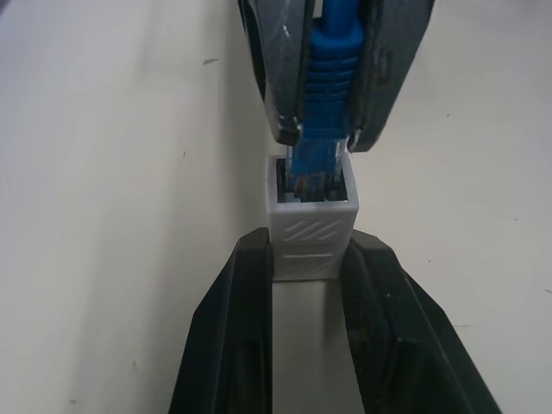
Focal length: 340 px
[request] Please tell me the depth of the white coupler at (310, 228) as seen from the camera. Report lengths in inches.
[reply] 3.1 inches
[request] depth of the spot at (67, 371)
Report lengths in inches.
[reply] 3.6 inches
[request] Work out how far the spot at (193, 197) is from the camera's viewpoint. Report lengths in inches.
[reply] 4.5 inches
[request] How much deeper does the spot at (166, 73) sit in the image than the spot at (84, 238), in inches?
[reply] 1.3 inches
